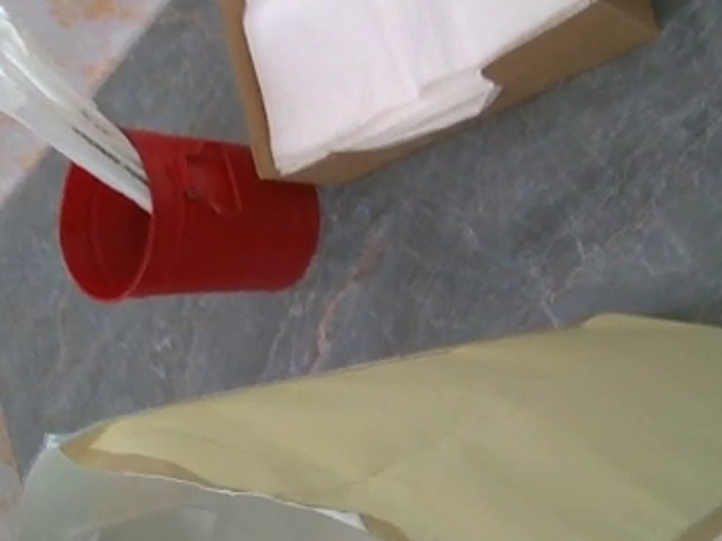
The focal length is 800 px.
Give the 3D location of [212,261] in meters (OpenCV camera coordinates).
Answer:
(-0.080, -0.004, 0.437)

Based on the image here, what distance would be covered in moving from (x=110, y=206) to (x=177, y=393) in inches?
6.73

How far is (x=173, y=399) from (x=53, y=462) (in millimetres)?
451

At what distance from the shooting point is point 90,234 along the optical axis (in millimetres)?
471

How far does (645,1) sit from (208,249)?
0.805 feet

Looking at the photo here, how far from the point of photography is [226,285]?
0.465 metres

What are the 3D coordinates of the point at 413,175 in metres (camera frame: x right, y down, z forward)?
(0.029, -0.051, 0.435)

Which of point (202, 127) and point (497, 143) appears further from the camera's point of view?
point (202, 127)

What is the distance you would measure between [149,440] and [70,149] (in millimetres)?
260

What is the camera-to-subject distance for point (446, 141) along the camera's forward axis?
41.9 cm

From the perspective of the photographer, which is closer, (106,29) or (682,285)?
(682,285)

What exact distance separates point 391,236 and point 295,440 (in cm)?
30.0

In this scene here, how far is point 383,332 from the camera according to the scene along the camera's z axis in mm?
453

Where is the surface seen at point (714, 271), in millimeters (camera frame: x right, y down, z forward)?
(149, 0, 325)

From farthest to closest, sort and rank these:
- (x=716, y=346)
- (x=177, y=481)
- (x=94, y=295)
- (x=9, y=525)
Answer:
(x=9, y=525) → (x=94, y=295) → (x=716, y=346) → (x=177, y=481)

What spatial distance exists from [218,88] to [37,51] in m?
0.214

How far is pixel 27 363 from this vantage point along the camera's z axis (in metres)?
0.758

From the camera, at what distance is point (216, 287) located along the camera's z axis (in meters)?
0.463

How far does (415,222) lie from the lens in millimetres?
435

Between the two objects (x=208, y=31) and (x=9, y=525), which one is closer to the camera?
(x=208, y=31)

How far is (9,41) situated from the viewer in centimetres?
32.9

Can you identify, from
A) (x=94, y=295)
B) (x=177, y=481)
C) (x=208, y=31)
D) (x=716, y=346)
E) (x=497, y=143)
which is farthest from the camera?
(x=208, y=31)

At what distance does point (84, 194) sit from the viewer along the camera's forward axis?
18.47 inches
